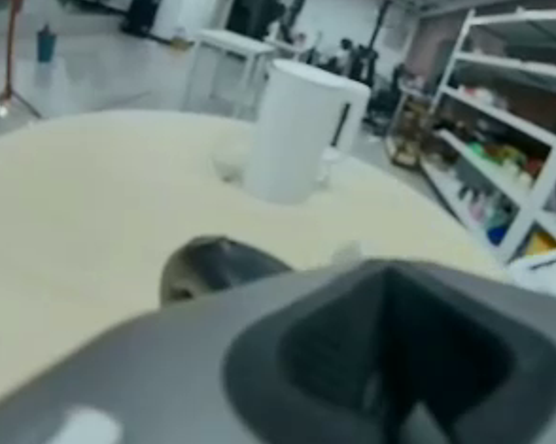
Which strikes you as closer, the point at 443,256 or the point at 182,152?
the point at 443,256

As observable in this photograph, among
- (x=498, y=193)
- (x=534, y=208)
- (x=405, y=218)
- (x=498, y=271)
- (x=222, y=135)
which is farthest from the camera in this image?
(x=498, y=193)

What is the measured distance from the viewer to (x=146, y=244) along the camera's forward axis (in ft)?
1.328

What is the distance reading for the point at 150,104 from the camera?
8.018 feet

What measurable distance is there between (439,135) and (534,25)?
1359mm

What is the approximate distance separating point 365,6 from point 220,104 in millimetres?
3207

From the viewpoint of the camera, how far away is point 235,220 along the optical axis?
1.596ft

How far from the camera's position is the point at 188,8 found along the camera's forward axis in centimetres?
366.7

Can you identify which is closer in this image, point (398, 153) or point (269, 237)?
point (269, 237)

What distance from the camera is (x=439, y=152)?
252.9cm

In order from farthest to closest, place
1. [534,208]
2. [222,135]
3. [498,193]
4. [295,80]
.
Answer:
[498,193], [534,208], [222,135], [295,80]

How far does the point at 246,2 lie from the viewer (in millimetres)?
4296

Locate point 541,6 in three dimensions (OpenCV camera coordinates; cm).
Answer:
(237.3, -189.2, 133.6)

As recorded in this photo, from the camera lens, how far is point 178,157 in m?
0.585

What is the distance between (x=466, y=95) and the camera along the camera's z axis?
1942 millimetres

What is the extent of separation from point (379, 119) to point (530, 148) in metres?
2.043

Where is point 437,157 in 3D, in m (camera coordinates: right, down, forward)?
(1.570, -0.577, 2.509)

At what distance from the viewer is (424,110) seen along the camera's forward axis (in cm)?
255.3

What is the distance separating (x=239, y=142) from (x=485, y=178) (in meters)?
1.911

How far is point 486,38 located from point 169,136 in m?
3.120

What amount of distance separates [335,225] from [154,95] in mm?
2704

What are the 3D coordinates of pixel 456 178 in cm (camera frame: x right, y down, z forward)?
(157.6, -31.2, 222.7)

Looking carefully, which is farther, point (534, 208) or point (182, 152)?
point (534, 208)
